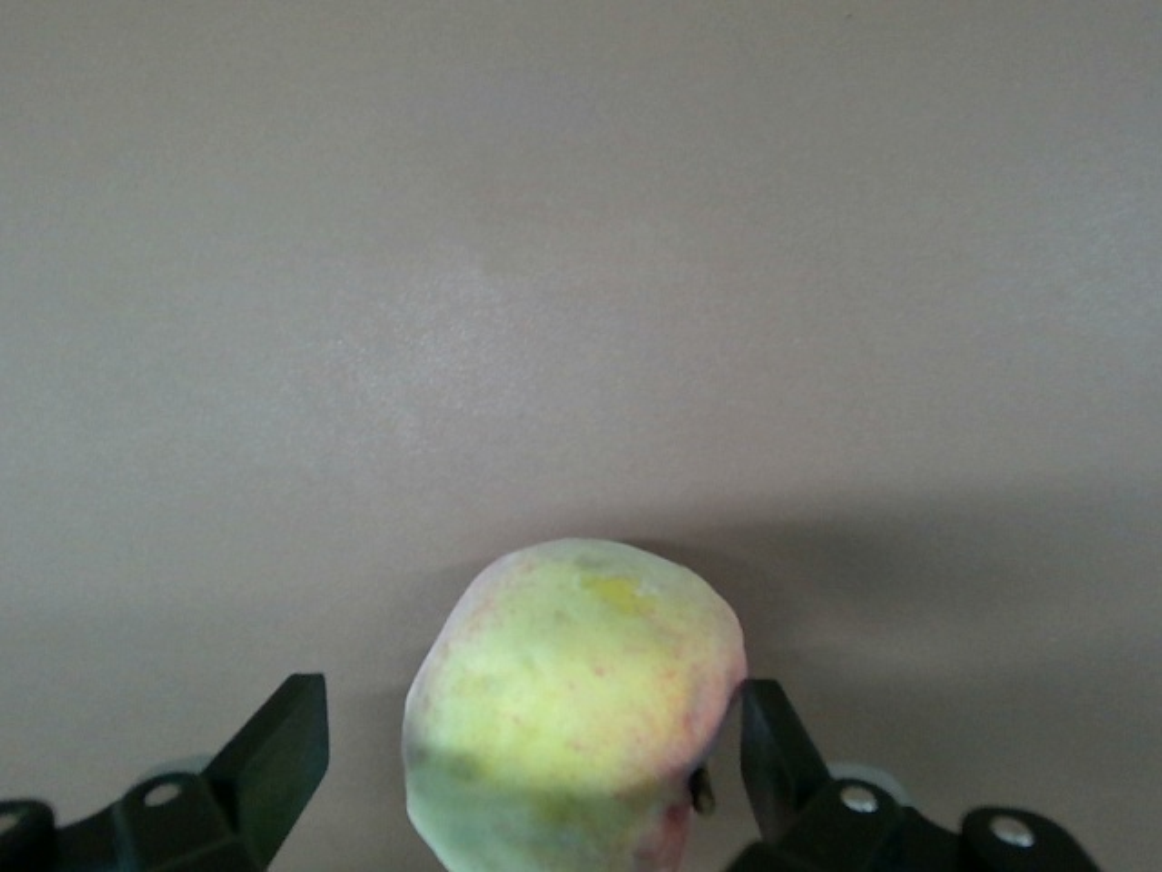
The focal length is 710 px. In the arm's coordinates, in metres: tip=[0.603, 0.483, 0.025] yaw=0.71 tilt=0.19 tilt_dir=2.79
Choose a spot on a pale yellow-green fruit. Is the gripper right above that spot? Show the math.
Pale yellow-green fruit: pixel (574, 685)
Going straight down, the gripper lands at: (539, 694)
Error right in the image ≈ 0.013 m
Error up in the image ≈ 0.015 m
Image right, in the arm's axes = (cos(yaw), sin(yaw)) = (cos(0.71), sin(0.71)) = (0.758, 0.652)
Image up, in the arm's axes = (-sin(yaw), cos(yaw)) = (-0.652, 0.758)
Move = error right × image right + error up × image up = 0.013 × (0.758, 0.652) + 0.015 × (-0.652, 0.758) = (0.000, 0.020) m
New position = tip + move = (0.603, 0.483) + (0.000, 0.020) = (0.603, 0.503) m
Distance to move = √(0.000² + 0.020²) = 0.02000 m
Lined up (within 0.02 m)? 0.02000 ≥ 0.02, so no
